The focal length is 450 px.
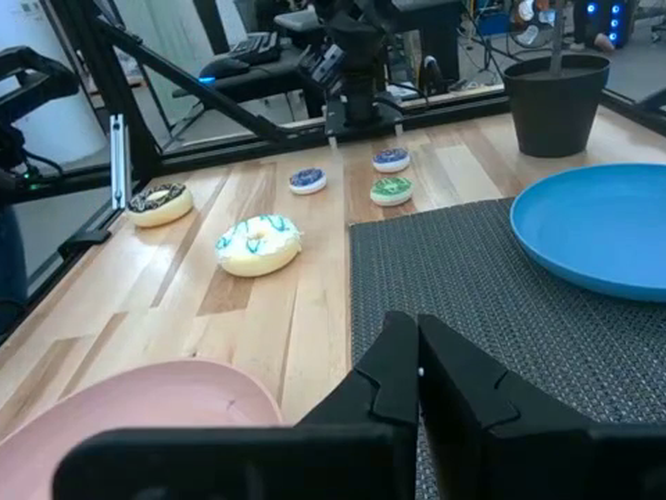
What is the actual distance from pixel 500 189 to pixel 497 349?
0.25m

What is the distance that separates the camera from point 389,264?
0.41 metres

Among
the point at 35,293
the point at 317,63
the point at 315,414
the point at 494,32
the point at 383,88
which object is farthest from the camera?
the point at 494,32

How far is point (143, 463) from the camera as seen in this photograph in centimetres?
3.8

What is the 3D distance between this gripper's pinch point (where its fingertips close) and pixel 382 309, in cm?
25.5

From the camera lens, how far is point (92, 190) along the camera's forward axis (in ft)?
2.67

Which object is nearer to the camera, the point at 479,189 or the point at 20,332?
the point at 20,332

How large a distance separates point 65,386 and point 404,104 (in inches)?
25.19

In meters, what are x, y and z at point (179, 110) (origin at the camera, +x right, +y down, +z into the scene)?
(-0.937, -0.859, 2.887)

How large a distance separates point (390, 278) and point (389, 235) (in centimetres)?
7.6

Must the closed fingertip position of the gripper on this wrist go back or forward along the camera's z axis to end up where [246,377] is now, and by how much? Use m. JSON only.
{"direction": "forward", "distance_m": 0.186}

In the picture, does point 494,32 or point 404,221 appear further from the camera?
point 494,32

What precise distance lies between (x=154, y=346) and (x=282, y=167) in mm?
390

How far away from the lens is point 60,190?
82.1 centimetres

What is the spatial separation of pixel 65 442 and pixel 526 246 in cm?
34.4

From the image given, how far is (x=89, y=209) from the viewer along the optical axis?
737 mm

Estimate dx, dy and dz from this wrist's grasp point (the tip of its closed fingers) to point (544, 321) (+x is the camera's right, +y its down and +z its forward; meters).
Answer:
(0.130, 0.031, 0.202)

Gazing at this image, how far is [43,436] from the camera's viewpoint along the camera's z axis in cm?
29.4

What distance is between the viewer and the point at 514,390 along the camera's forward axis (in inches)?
2.59

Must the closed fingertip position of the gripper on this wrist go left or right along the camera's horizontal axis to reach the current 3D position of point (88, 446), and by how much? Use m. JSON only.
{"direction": "left", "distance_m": 0.039}

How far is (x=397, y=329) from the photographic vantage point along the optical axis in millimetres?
95

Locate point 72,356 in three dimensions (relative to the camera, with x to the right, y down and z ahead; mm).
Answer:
(-217, 89, 396)

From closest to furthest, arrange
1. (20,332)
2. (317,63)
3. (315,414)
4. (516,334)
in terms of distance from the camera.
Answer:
(315,414)
(516,334)
(20,332)
(317,63)

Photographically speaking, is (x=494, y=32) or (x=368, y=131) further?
(x=494, y=32)

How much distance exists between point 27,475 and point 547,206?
1.455 feet

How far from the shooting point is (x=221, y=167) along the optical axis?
769 millimetres

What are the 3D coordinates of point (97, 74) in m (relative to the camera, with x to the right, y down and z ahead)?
(-0.347, -0.260, 0.703)
